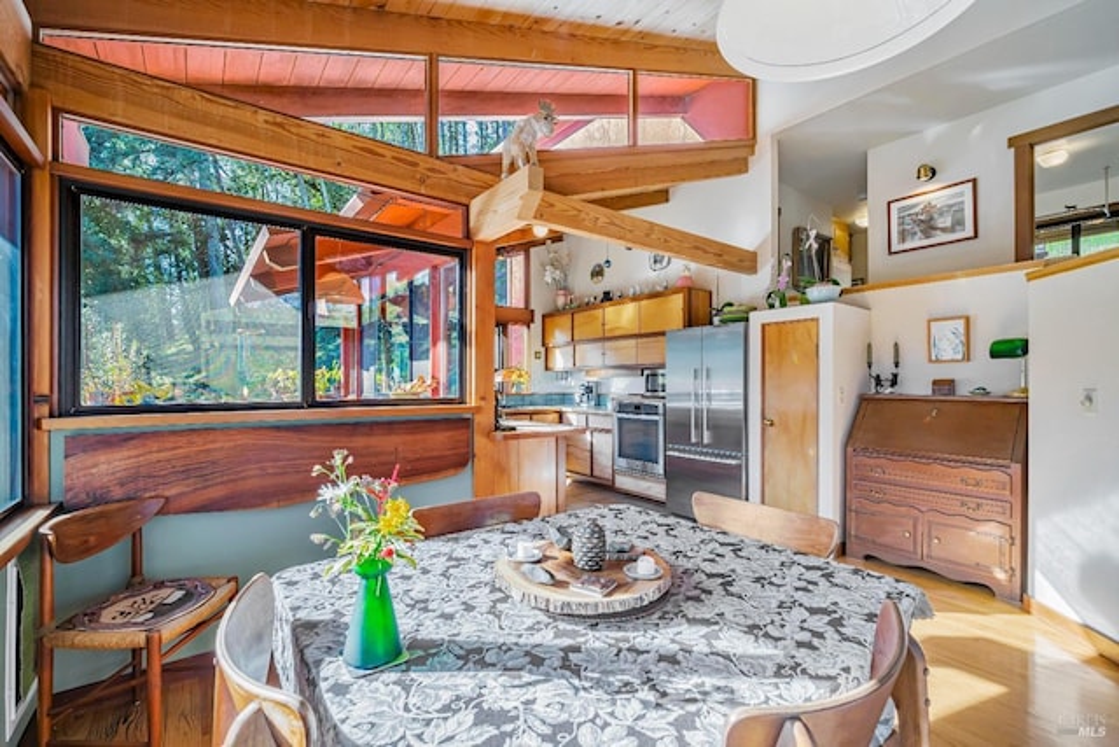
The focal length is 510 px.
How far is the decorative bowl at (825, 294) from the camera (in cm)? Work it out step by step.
Opposite edges: (804, 294), (842, 290)
Real span ≈ 28.6 cm
Span in pixels = √((842 - 804)² + (294 - 290)²) = 38 px
Depth = focal length × real span / span in pixels = 510 × 28.6 / 38 = 383.8 cm
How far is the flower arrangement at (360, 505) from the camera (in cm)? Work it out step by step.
Opposite edges: (338, 449), (338, 575)
Real span ≈ 23.4 cm
Span in pixels = 575 - 449 = 126 px
Depth = focal length × real span / span in pixels = 510 × 23.4 / 126 = 94.7 cm
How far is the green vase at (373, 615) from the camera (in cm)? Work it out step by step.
Opposite edges: (360, 565), (377, 669)
Real span ≈ 18.7 cm
Span in pixels = √((377 - 360)² + (669 - 565)²) = 105 px
Depth = focal length × real span / span in pixels = 510 × 18.7 / 105 = 90.8 cm
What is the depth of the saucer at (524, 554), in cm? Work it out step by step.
Opposite edges: (508, 558), (542, 558)
Real span ≈ 9.2 cm
Span in pixels = 542 - 508 = 34 px
Depth = focal length × real span / span in pixels = 510 × 9.2 / 34 = 138.0 cm
